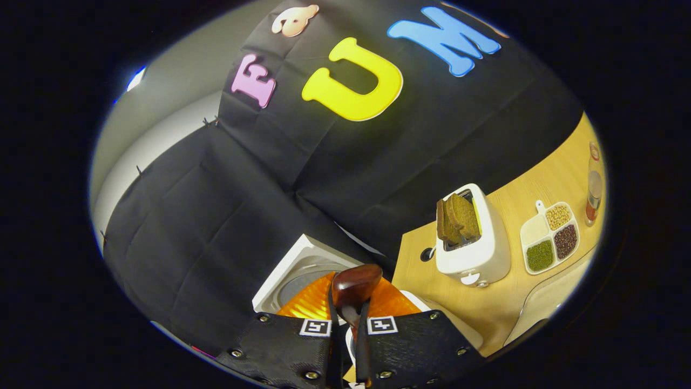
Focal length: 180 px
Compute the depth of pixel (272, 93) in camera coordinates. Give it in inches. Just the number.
22.4
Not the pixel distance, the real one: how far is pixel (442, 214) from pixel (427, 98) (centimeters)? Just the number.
42.1
